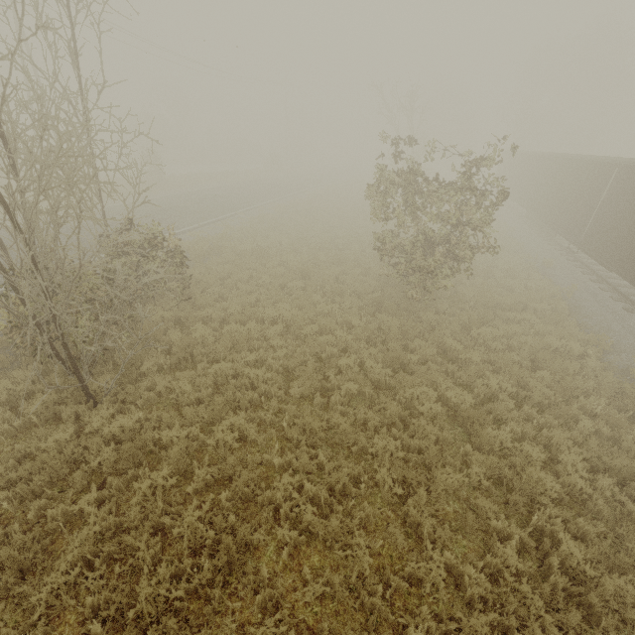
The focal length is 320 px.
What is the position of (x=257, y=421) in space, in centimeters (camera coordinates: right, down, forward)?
(-128, 221, 676)

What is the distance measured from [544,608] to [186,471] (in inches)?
228

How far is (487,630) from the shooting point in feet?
12.6

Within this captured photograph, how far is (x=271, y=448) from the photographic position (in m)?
6.44

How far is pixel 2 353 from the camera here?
24.8 feet

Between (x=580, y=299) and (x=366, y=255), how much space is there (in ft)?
30.8

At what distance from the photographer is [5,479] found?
17.1ft

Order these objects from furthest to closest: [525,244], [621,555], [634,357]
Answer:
[525,244] > [634,357] > [621,555]

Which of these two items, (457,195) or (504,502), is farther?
(457,195)

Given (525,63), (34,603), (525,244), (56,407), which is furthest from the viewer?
(525,63)

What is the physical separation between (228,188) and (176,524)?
30.1 m

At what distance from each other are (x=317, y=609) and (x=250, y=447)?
2.84m

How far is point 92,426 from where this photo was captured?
6.02 meters

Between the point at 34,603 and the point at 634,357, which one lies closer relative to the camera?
the point at 34,603

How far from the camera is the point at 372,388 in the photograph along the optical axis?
27.0ft

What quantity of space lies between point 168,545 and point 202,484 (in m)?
0.92

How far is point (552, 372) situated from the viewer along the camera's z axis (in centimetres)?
839

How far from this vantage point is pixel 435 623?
393cm

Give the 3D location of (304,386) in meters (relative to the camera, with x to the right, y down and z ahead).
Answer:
(-0.32, 1.63, 7.51)

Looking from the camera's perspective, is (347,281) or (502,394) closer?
(502,394)
